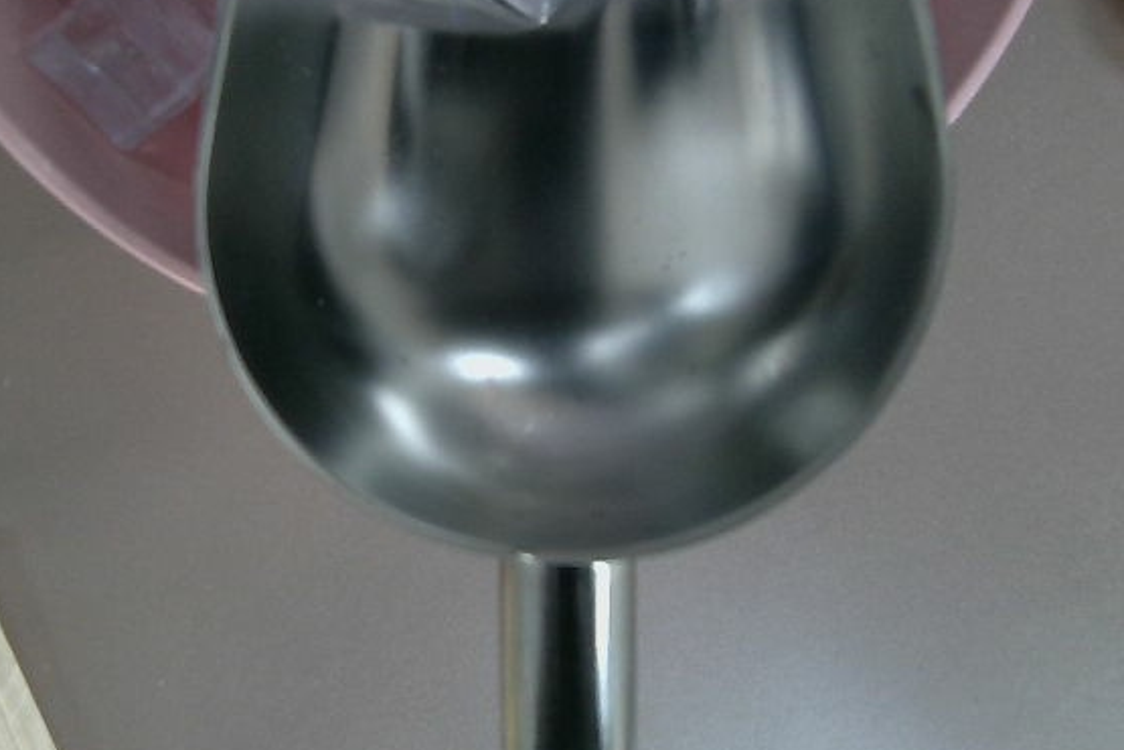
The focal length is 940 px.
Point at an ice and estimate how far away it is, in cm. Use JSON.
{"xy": [108, 41], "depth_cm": 17.5}
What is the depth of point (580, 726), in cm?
10.1
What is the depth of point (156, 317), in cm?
24.9
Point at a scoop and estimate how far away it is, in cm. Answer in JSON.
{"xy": [572, 284], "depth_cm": 13.1}
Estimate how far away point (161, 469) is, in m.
0.261
